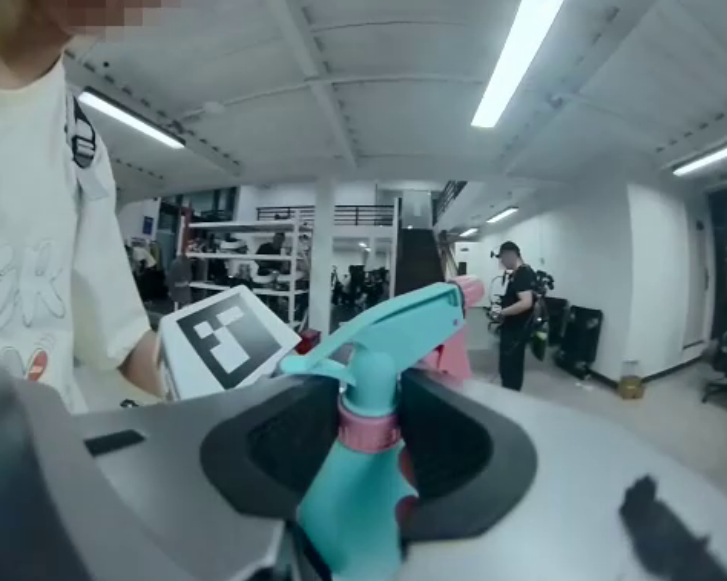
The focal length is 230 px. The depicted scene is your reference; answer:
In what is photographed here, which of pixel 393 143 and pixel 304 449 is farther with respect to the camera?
pixel 393 143

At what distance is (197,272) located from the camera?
9.492ft

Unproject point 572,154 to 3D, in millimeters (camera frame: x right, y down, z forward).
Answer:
(2640, -1625, 1951)

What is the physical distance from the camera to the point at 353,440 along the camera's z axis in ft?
0.335

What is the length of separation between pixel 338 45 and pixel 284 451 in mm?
2042

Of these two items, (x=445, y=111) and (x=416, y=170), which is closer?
(x=445, y=111)

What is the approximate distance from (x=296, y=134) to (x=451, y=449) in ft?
9.913

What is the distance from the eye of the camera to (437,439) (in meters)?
0.076

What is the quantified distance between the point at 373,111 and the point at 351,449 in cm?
255.5

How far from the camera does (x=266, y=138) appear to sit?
2355mm

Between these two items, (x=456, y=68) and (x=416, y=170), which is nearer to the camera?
(x=456, y=68)

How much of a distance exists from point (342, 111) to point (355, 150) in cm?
72.9

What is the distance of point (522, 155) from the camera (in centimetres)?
205.8

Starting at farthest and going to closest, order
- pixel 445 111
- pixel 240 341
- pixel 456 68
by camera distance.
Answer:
pixel 445 111, pixel 456 68, pixel 240 341

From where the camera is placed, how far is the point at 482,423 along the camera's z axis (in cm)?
5.7

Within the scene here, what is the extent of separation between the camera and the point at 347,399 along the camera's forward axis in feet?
0.321

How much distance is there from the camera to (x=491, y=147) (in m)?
2.324

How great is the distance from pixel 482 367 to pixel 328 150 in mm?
3633

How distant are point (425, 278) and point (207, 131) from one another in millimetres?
4691

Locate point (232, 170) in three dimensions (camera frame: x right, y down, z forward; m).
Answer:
(-2.006, -1.746, 2.936)

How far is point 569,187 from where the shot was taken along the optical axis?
259.5cm

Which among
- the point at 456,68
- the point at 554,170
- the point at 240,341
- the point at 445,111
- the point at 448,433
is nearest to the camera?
the point at 448,433

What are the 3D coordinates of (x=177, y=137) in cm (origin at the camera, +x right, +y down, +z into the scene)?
(-198.7, -152.8, 172.1)
